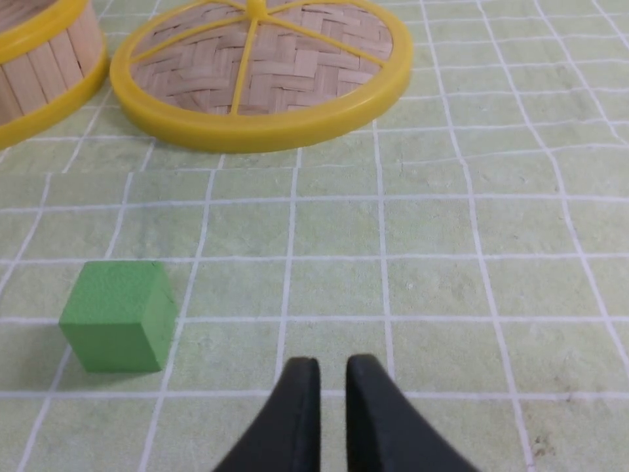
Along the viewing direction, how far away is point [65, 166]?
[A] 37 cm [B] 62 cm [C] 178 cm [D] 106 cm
A

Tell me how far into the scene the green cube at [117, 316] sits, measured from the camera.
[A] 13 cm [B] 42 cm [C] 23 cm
C

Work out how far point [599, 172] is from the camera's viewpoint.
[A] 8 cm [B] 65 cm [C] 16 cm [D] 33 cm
D

